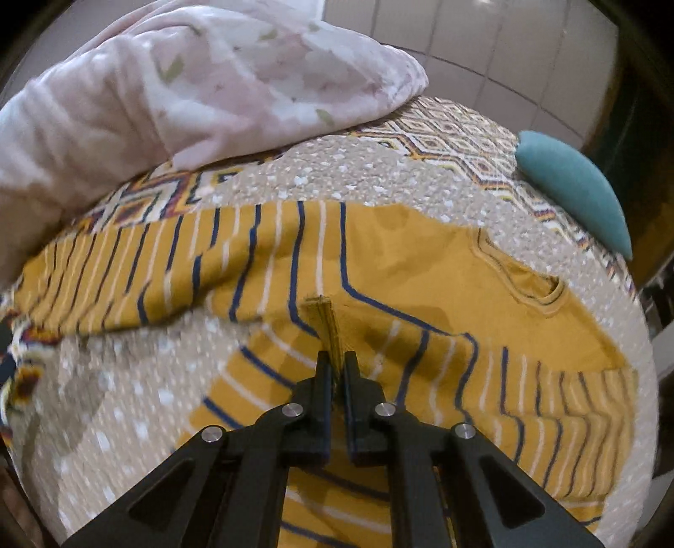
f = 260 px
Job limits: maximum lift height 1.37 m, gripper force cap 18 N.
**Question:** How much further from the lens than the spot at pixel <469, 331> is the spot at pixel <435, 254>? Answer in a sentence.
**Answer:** My estimate is 4.4 centimeters.

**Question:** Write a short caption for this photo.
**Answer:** Gripper grasping a striped garment

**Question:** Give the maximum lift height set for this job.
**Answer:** 1.37 m

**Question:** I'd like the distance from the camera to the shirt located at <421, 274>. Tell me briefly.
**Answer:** Approximately 21.5 centimeters.

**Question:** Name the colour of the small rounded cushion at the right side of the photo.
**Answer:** Teal blue

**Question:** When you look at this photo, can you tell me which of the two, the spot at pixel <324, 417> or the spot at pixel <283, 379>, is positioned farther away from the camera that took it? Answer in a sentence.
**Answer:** The more distant is the spot at pixel <283, 379>.

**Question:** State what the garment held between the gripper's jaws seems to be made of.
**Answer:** It seems to be made of soft knitted fabric.

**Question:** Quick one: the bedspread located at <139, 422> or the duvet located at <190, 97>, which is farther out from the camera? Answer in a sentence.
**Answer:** The duvet is more distant.

